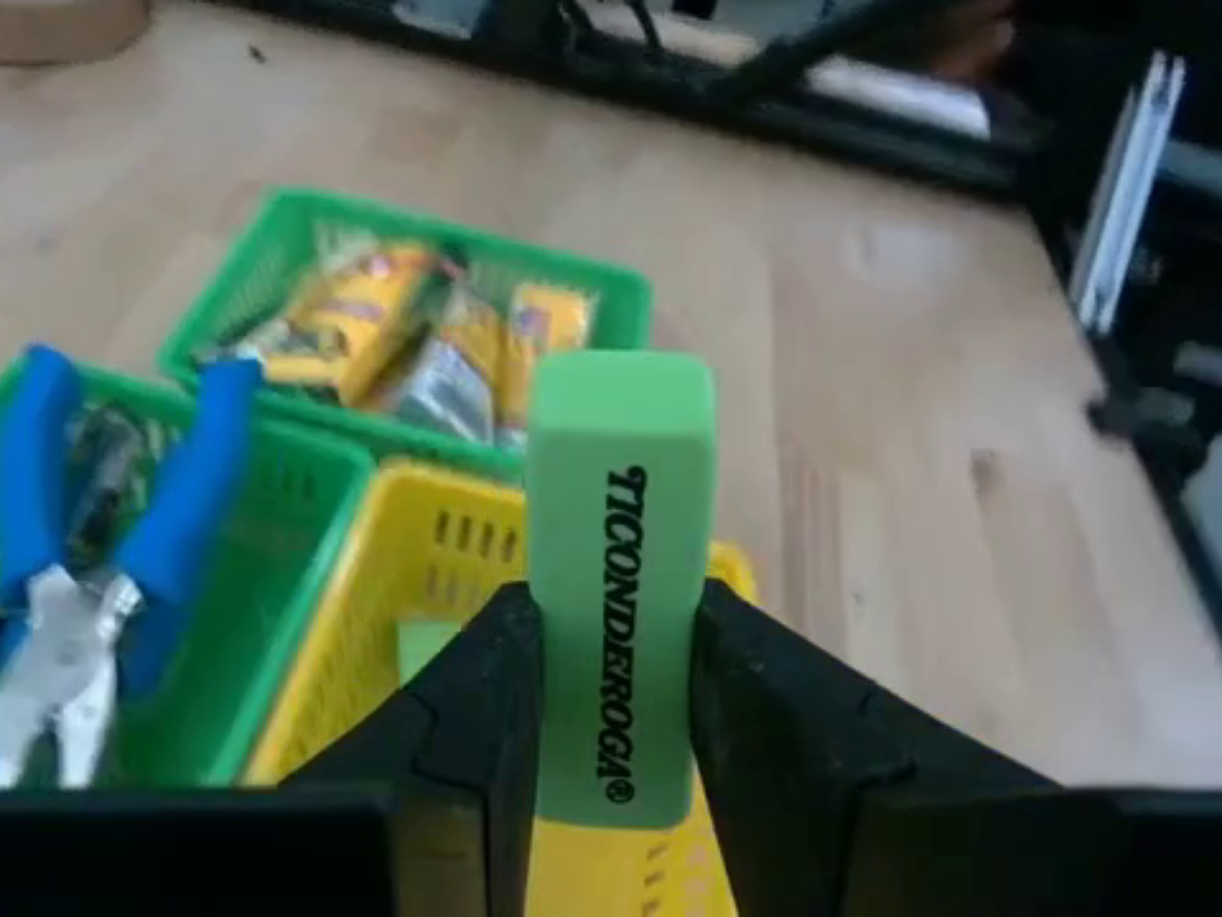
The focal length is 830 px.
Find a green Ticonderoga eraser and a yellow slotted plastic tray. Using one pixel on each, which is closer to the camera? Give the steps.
Green Ticonderoga eraser: at (619, 416), depth: about 8.6 cm
Yellow slotted plastic tray: at (434, 548), depth: about 25.5 cm
Comparison: 8.6 < 25.5
Closer: green Ticonderoga eraser
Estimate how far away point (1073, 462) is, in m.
0.393
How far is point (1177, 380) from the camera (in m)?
0.621
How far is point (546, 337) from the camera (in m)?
0.311
